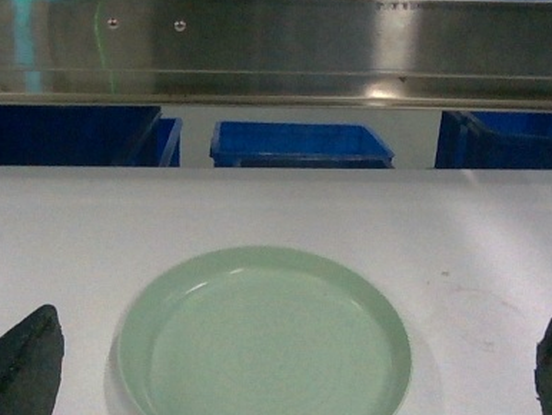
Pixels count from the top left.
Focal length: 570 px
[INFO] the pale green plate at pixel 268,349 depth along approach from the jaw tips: 0.199 meters
